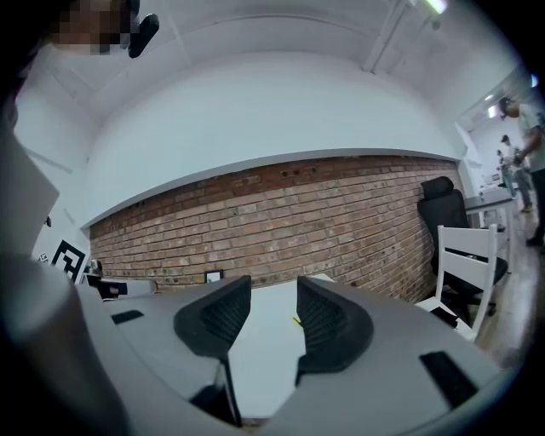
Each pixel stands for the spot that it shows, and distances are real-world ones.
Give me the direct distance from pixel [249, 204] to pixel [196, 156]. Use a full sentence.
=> Measured in 3D, the distance from pixel [249, 204] to pixel [196, 156] is 42.4 centimeters.
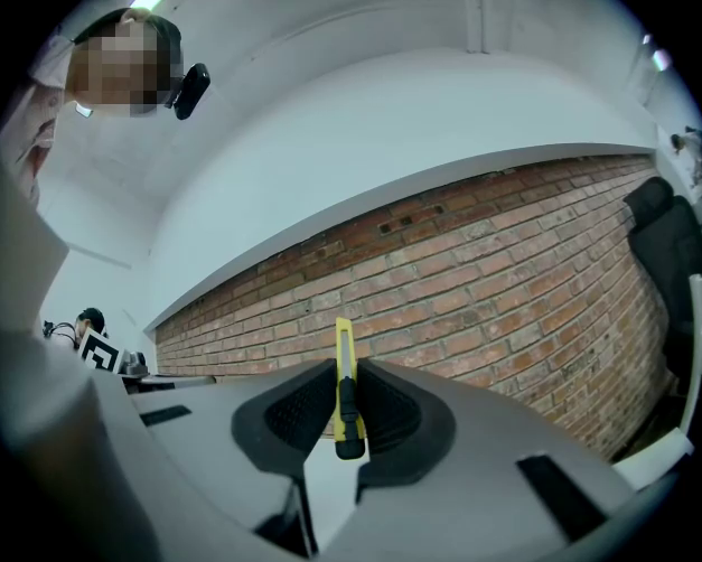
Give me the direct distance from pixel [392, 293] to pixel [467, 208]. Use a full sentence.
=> Measured in 3D, the distance from pixel [392, 293] to pixel [467, 208] is 37.9 centimeters.
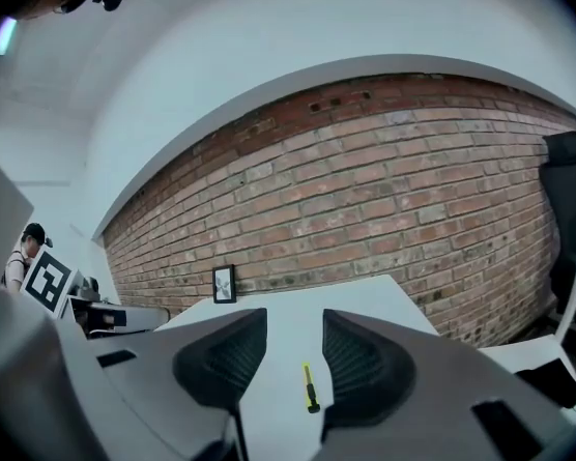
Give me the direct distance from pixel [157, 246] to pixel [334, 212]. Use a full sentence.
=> Measured in 3D, the distance from pixel [157, 246] to pixel [334, 212] is 95.7 centimeters.
